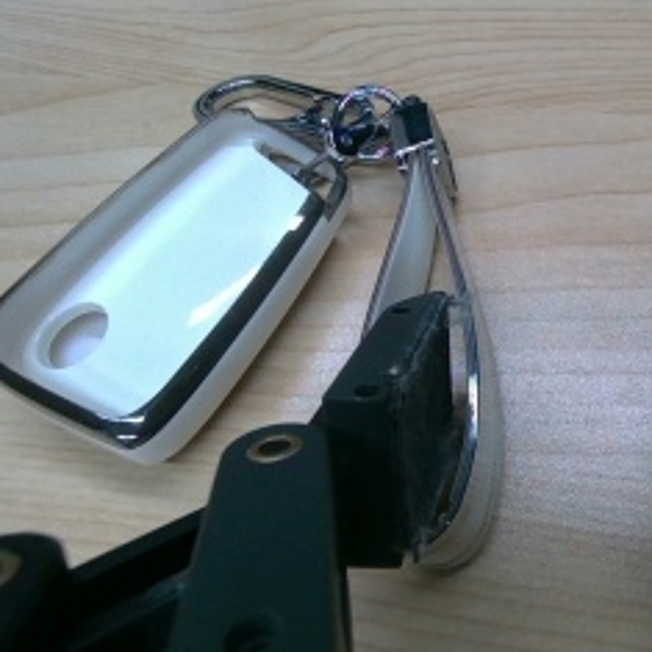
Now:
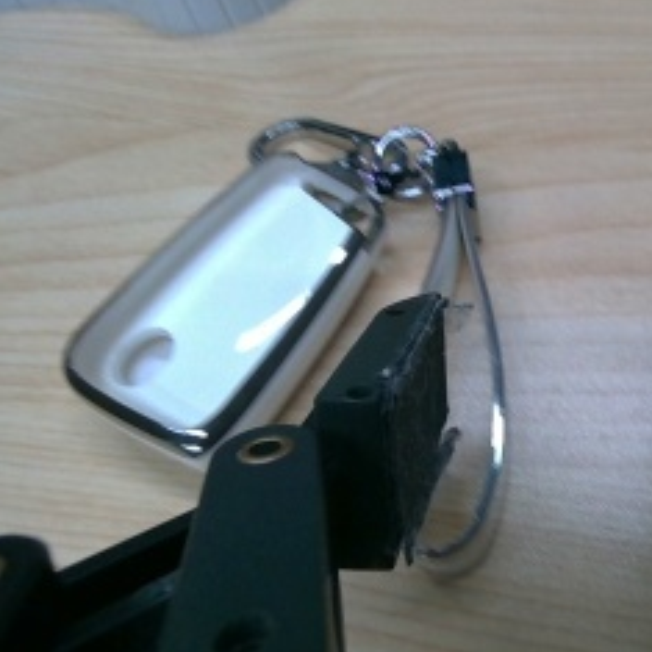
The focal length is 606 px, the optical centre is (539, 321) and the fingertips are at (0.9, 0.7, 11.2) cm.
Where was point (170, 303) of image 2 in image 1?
[105, 276]
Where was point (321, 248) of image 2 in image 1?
[278, 215]
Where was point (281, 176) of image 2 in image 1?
[232, 135]
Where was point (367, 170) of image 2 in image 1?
[327, 128]
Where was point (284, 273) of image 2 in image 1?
[237, 242]
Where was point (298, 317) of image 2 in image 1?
[252, 291]
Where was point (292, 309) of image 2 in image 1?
[246, 282]
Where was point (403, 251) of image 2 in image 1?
[368, 218]
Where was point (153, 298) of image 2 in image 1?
[85, 270]
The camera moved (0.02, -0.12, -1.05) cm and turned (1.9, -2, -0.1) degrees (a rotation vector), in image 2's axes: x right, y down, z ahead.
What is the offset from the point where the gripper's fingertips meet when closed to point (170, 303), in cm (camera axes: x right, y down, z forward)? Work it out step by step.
Match in image 1: (105, 276)
Lens distortion: small
Without the rotation = (105, 276) rotated by (-1.9, 2, 0.1) degrees = (137, 296)
Disparity in x = 137 - 170 = -33 px
Pixels from centre = 137 - 539 = -402 px
Depth = (focal length * move right - pixels from centre * move ahead) / disparity = (606 * 0.02 - (-402) * (-1.05)) / (-33) = (12.12 - 422.1) / (-33) = -409.98 / (-33) = 12.4 cm
Right of the camera = (x - centre x) * depth / focal length = (170 - 539) * 12.4 / 606 = -7.6 cm
Down from the camera = (y - centre y) * depth / focal length = (303 - 321) * 12.4 / 606 = -0.4 cm
Offset = (right, down, depth) - fingertips = (-7.6, -0.4, 12.4) - (0.9, 0.7, 11.2) = (-8.5, -1.1, 1.2) cm
Is that point where the fingertips would close? no
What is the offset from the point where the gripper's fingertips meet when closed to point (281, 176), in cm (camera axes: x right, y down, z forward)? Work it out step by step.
Match in image 1: (232, 135)
Lens distortion: small
Without the rotation = (232, 135) rotated by (-1.9, 2, 0.1) degrees = (261, 159)
Disparity in x = 261 - 281 = -20 px
Pixels from centre = 261 - 539 = -278 px
Depth = (focal length * move right - pixels from centre * move ahead) / disparity = (606 * 0.02 - (-278) * (-1.05)) / (-20) = (12.12 - 291.9) / (-20) = -279.78 / (-20) = 14.0 cm
Right of the camera = (x - centre x) * depth / focal length = (281 - 539) * 14.0 / 606 = -6.0 cm
Down from the camera = (y - centre y) * depth / focal length = (176 - 321) * 14.0 / 606 = -3.3 cm
Offset = (right, down, depth) - fingertips = (-6.0, -3.3, 14.0) - (0.9, 0.7, 11.2) = (-6.9, -4.0, 2.8) cm
Is that point where the fingertips would close? no
